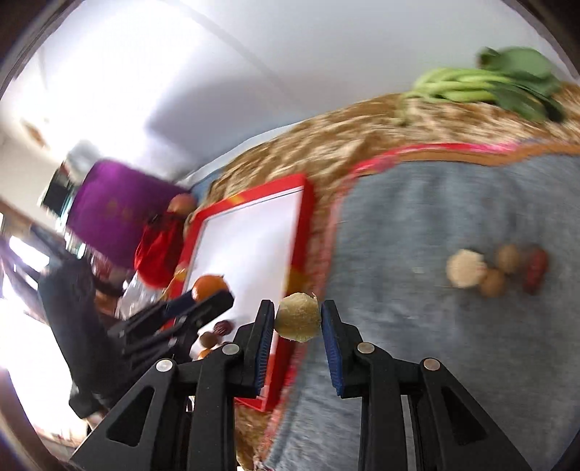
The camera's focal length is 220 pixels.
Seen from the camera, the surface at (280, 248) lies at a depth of 0.264 m.
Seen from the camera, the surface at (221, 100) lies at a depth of 0.339 m.
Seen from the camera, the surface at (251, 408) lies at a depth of 0.190 m.
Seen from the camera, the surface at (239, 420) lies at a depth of 0.187 m.
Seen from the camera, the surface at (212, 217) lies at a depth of 0.401 m.
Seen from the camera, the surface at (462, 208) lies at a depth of 0.141 m.
